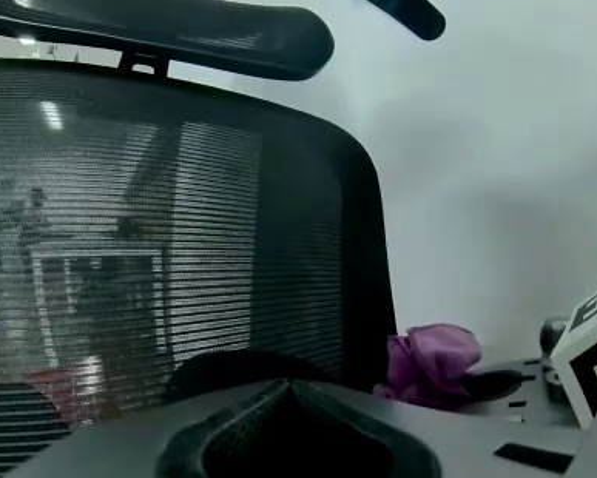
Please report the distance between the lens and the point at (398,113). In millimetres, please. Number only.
349
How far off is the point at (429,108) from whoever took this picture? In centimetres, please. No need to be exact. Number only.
32
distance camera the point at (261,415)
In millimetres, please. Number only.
73
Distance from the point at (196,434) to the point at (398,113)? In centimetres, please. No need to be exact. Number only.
44
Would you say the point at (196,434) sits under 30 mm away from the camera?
nope
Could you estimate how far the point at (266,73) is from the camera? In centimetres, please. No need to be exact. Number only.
20
